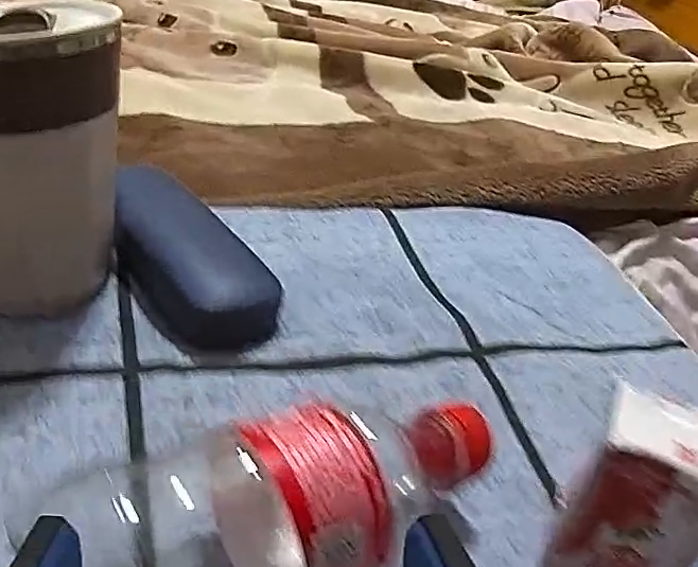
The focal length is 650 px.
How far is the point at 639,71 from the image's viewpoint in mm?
987

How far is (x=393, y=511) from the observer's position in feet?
0.577

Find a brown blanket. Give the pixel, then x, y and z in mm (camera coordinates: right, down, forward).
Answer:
(467,103), at (168, -250, 873)

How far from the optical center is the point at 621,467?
0.184 m

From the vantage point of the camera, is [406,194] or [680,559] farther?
[406,194]

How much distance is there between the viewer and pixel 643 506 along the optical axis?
0.186 meters

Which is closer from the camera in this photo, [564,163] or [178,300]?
[178,300]

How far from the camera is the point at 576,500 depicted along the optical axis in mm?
201

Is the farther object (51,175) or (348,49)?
(348,49)

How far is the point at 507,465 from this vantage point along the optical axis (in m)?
0.257

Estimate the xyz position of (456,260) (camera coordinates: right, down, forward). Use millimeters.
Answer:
(64, -14, 386)

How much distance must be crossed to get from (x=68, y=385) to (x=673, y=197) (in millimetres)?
629

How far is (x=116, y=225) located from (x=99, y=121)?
0.246 feet

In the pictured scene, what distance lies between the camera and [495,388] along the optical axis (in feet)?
0.969

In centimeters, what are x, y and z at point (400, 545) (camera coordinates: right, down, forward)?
(1.6, 7.5, 17.8)

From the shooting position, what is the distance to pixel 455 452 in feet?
0.701

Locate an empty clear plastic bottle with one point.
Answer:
(255, 525)

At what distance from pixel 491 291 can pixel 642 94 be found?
819 millimetres

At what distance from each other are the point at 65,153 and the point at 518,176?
40.5 cm

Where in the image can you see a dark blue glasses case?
(196, 255)
